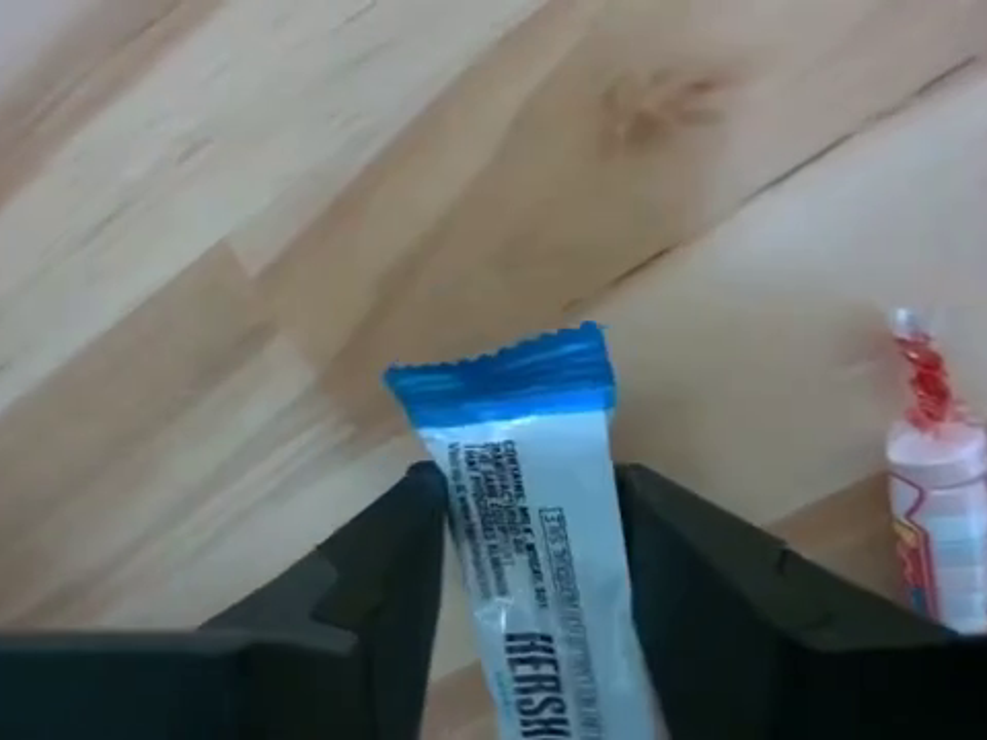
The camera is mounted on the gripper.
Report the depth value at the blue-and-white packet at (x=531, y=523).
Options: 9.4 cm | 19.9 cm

9.4 cm

